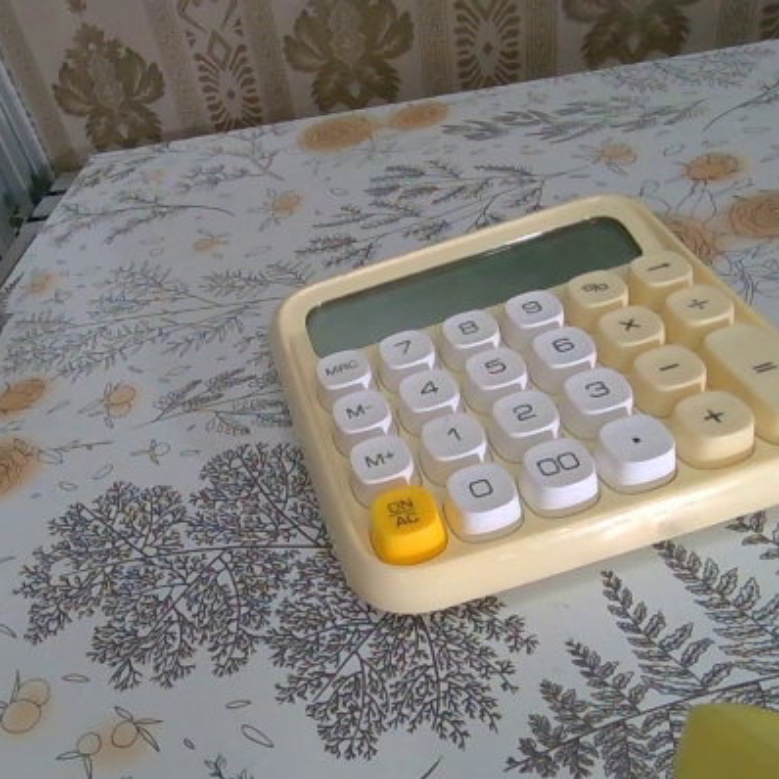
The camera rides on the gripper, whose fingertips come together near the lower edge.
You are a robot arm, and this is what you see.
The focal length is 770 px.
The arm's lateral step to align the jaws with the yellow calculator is 0.070 m right.
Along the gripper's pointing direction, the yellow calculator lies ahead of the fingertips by 0.111 m.
